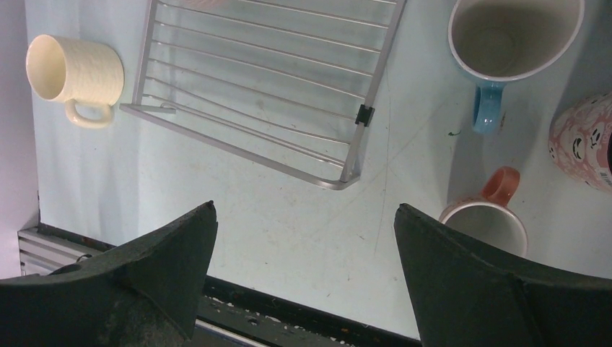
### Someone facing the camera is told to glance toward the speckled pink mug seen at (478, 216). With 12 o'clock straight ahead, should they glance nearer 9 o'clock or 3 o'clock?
9 o'clock

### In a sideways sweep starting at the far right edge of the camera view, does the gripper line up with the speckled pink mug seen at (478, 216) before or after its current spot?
before

